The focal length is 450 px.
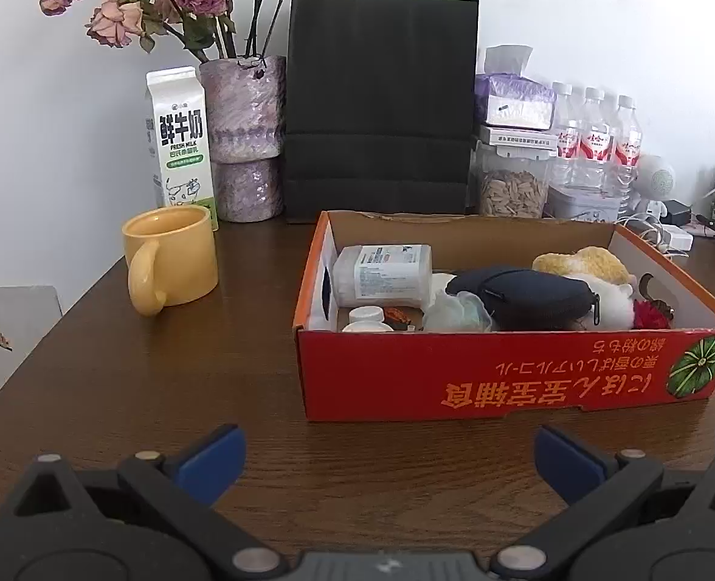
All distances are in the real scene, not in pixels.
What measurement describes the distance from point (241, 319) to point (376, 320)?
0.125 meters

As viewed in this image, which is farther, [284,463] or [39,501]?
[284,463]

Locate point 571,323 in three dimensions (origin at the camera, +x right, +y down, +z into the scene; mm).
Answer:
(153, 23, 300)

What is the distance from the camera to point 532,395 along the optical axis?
0.887ft

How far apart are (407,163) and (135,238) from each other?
14.48 inches

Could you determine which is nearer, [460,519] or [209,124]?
[460,519]

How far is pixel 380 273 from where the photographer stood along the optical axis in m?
0.384

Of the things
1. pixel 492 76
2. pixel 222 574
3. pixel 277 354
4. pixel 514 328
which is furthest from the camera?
pixel 492 76

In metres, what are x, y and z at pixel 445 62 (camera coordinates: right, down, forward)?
(0.110, -0.302, 0.537)

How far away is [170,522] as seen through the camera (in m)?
0.065

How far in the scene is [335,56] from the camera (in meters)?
0.547

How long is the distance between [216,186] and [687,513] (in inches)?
26.48

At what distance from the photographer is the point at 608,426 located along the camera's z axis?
26.8 cm

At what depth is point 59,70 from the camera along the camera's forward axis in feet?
2.053

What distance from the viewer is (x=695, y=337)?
0.248 metres

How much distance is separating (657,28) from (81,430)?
958 millimetres

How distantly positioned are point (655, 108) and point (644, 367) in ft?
2.066

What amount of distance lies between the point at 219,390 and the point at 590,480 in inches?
10.79

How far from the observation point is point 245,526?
21.2 cm

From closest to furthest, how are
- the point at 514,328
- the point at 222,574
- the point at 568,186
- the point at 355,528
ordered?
the point at 222,574
the point at 355,528
the point at 514,328
the point at 568,186

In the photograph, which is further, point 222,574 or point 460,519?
point 460,519

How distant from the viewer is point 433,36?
0.526 metres

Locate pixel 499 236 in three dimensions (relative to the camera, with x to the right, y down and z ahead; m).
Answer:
(0.147, -0.057, 0.457)
